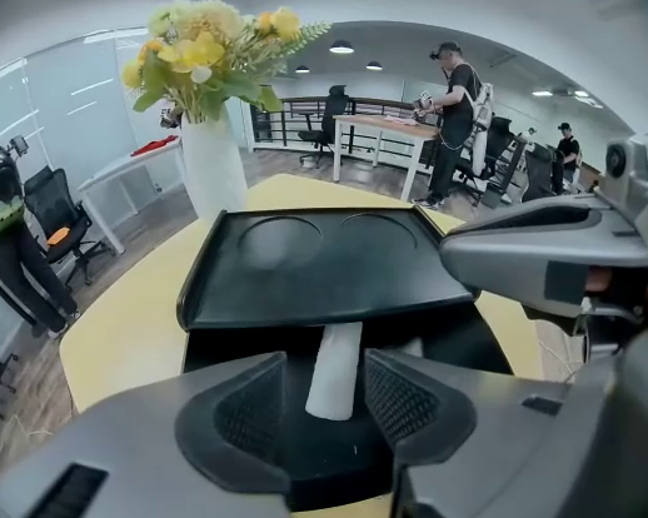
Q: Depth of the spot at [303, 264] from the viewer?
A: Approx. 0.15 metres.
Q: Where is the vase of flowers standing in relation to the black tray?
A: The vase is next to the black tray, just behind its left side.
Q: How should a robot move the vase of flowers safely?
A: Grip it gently and keep it upright
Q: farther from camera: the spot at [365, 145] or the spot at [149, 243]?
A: The spot at [365, 145].
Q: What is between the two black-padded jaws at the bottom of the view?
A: A white, roughly cylindrical object
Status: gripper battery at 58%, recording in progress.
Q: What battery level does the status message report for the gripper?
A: The gripper battery is reported at 58%.
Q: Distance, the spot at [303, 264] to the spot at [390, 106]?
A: Approx. 3.54 metres.
